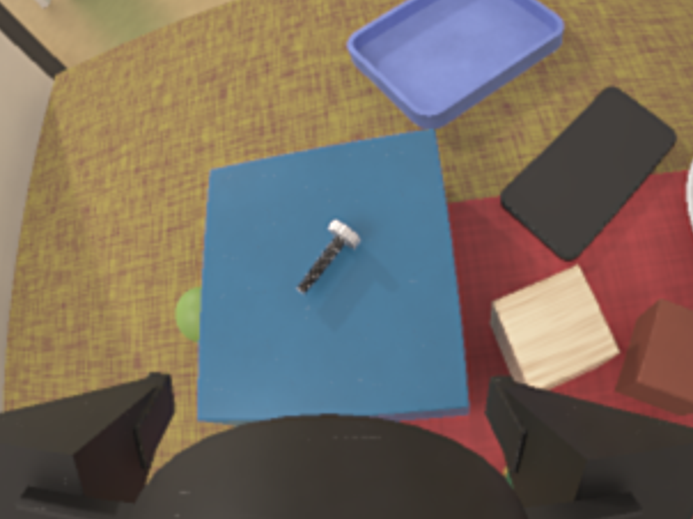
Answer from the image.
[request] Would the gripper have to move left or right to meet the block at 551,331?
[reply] Looks like right.
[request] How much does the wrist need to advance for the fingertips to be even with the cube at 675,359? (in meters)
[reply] 0.11 m along the approach axis.
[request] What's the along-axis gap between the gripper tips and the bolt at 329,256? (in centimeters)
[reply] 17 cm ahead.
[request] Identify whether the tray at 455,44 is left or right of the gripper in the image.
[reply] Going by the photo, right.
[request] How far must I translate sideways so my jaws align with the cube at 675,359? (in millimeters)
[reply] It's 197 mm right.
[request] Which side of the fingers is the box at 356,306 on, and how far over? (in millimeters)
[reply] Around 14 mm right.
